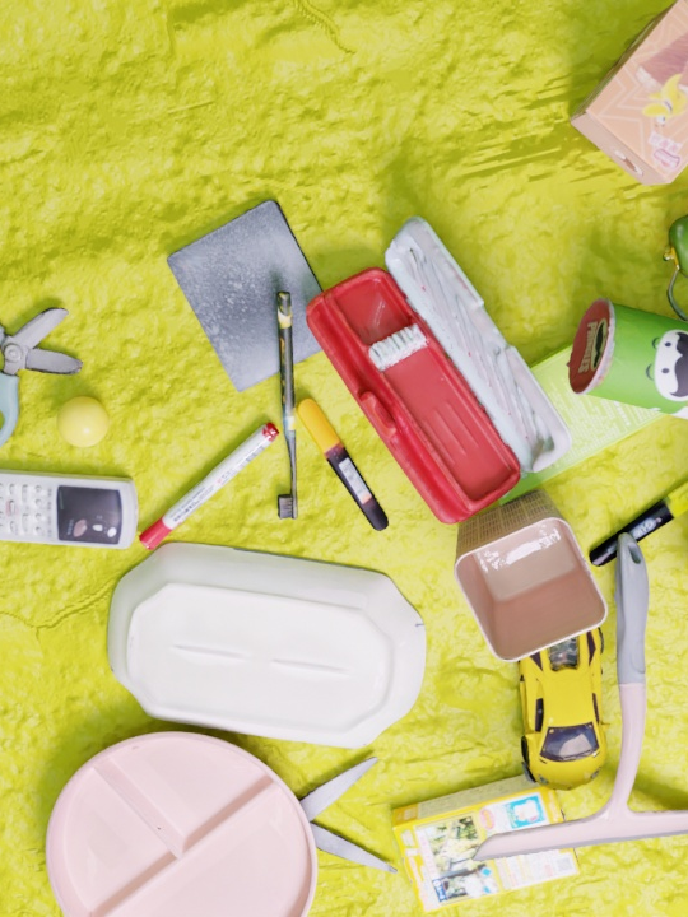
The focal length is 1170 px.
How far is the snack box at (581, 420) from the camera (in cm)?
89.8
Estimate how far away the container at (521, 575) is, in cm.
88.4
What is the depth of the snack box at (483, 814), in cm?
98.1
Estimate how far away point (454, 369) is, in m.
0.789
